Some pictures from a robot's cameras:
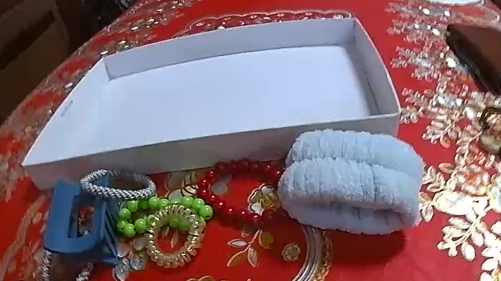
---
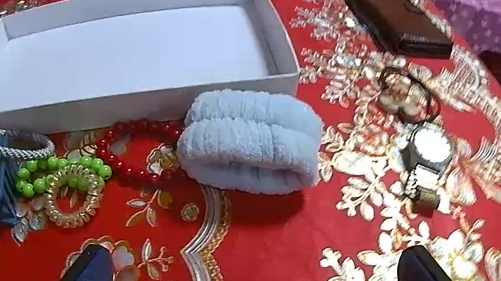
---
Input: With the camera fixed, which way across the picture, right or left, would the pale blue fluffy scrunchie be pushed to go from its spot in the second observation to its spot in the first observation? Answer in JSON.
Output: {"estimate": "right"}
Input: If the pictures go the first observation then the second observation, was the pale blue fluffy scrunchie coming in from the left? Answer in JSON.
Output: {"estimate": "no"}
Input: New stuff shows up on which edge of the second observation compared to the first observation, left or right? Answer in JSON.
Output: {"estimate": "right"}
